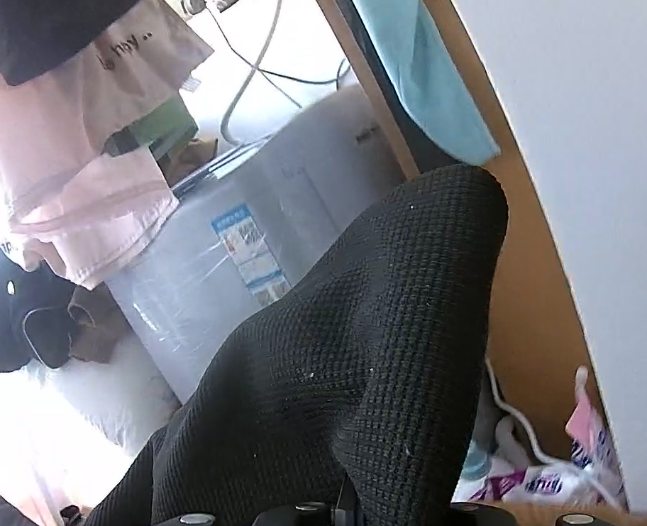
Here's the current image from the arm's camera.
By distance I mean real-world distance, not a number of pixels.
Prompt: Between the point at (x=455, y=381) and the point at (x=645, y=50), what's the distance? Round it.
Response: approximately 0.39 meters

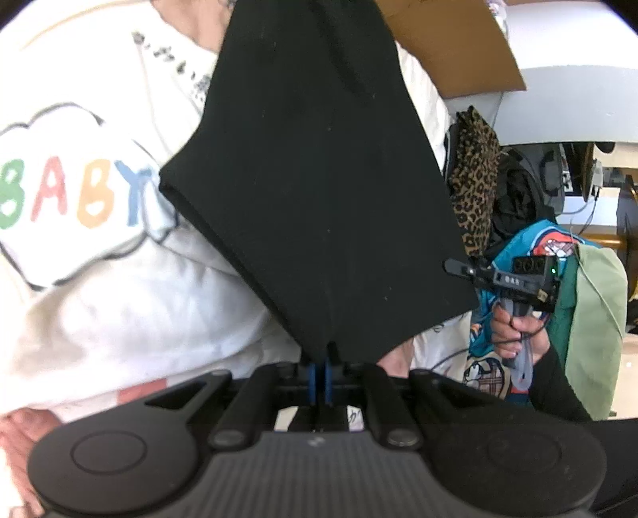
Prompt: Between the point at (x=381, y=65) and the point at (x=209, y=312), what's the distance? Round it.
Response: approximately 0.38 meters

